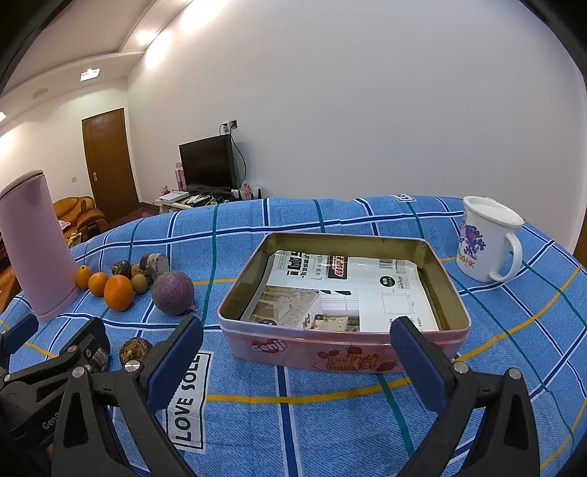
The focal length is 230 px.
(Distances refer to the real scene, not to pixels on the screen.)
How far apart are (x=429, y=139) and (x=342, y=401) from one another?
1.20m

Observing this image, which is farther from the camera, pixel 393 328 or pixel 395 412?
pixel 395 412

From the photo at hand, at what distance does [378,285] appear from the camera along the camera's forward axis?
250 mm

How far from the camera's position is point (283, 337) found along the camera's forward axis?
151 millimetres

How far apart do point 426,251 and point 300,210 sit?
0.19m

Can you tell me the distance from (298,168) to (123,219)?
3.53 m

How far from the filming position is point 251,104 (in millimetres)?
1384

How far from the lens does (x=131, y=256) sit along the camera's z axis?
0.30m

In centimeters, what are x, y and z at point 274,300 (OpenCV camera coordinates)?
(-2.3, 5.2, 24.0)

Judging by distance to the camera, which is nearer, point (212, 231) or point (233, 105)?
point (212, 231)

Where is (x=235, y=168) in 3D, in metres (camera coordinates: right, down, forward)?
(-0.497, -0.696, 1.734)

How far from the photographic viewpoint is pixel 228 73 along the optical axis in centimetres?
134.4

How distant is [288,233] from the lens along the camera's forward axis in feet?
0.91

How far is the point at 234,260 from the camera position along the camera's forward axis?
30.5 centimetres

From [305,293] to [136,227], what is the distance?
31.3cm

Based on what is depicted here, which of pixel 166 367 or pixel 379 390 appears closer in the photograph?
pixel 166 367

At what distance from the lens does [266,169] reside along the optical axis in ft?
5.20

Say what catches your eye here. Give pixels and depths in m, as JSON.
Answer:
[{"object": "pink tin box", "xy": [257, 341], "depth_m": 0.158}, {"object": "white mug", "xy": [486, 239], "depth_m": 0.207}, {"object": "fruits", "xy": [118, 292], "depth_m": 0.214}]
